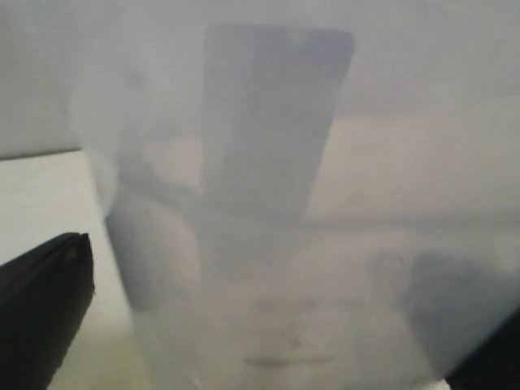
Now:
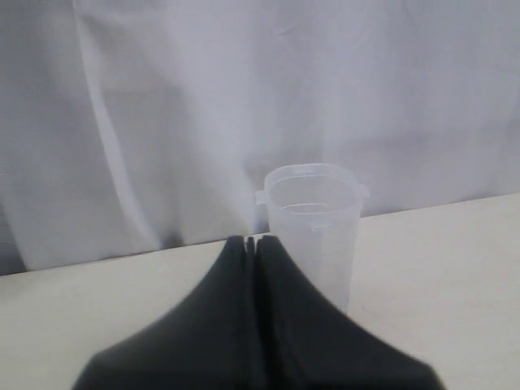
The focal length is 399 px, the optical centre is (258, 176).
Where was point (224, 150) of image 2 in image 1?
out of view
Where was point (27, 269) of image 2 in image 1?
out of view
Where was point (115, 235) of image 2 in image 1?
out of view
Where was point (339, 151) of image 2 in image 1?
out of view
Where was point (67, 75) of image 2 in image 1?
out of view
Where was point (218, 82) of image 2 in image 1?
out of view
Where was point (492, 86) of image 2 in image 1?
out of view
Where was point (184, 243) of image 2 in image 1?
out of view
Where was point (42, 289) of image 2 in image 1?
out of view
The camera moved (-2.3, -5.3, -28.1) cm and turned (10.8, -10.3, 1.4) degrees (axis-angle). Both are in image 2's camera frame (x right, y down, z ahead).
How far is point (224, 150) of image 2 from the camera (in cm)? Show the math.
Match in image 1: out of view, so can't triangulate
Depth by eye ~ 47.2 cm
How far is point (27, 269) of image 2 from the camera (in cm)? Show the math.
Match in image 1: out of view, so can't triangulate
Depth by eye ~ 50.0 cm
